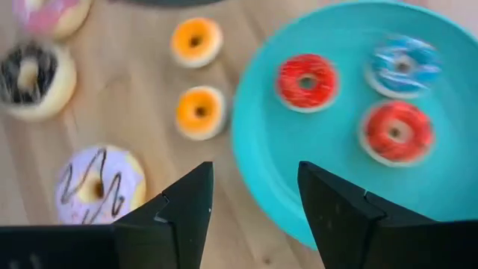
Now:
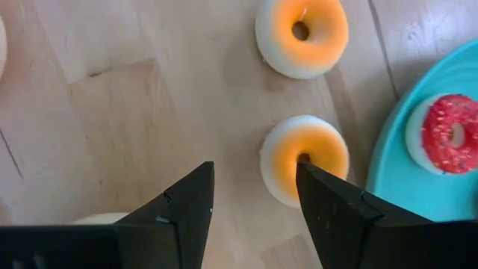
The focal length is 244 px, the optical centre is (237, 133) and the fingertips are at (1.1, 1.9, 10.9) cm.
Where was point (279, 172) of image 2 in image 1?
[181, 119]
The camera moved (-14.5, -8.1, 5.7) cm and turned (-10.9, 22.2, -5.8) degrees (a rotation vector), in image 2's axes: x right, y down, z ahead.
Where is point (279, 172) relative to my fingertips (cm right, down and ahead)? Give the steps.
Same point in image 1: (181, 119)
Lens distortion: small
With the camera's turn undone = (181, 119) rotated by (10.9, -22.2, 5.8) degrees = (66, 51)
Shift in x = 66 - 279 = -213 px
Pixels from centre = 66 - 237 = -171 px
Depth = (focal length * move right - pixels from centre * move ahead) / shift = (244 * (-14.5) - (-171) * 5.7) / (-213) = (-3538 - (-974.7)) / (-213) = -2563.3 / (-213) = 12.0 cm
Right of the camera = (x - centre x) * depth / focal length = (279 - 237) * 12.0 / 244 = 2.1 cm
Down from the camera = (y - centre y) * depth / focal length = (172 - 133) * 12.0 / 244 = 1.9 cm
From the fingertips = (right, down, depth) - fingertips = (2.1, 1.9, 12.0) - (1.1, 1.9, 10.9) = (1.0, 0.0, 1.1) cm
Would the fingertips close on that exact spot? maybe
